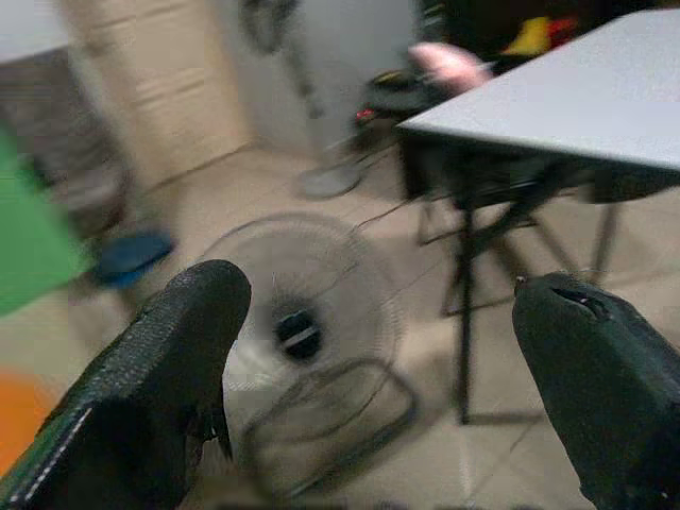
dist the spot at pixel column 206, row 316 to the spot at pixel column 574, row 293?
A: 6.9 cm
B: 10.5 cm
A

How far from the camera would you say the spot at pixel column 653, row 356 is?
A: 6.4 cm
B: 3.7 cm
A

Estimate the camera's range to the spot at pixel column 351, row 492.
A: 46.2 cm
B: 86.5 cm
B

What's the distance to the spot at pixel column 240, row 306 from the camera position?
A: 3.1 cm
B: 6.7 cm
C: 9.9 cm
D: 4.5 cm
C

